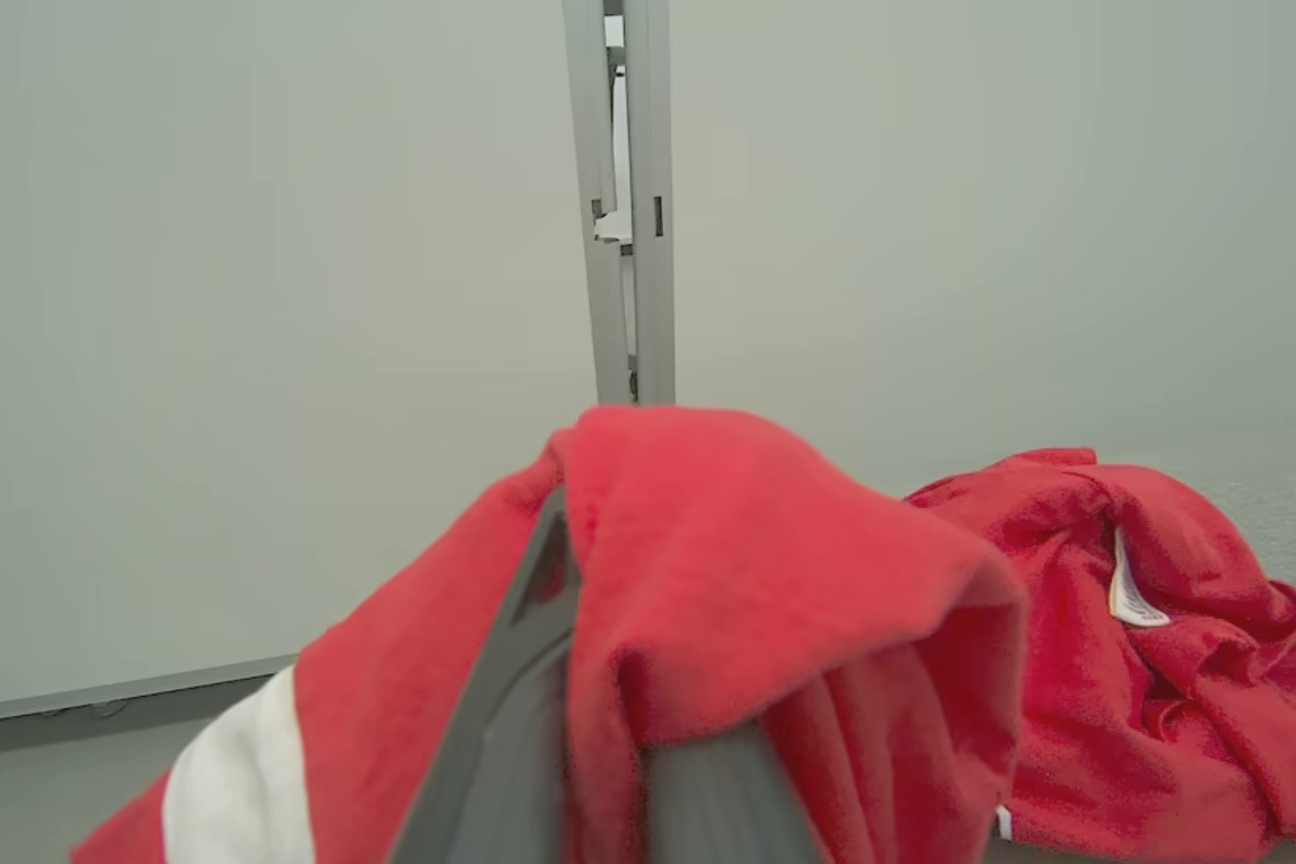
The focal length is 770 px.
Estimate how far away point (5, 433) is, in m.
0.659
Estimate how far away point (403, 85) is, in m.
0.607
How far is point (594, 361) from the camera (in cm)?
72.7
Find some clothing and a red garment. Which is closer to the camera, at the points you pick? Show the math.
Clothing: at (791, 605), depth: about 7.3 cm
Red garment: at (1203, 715), depth: about 23.2 cm
Compare the depths: 7.3 < 23.2
Closer: clothing
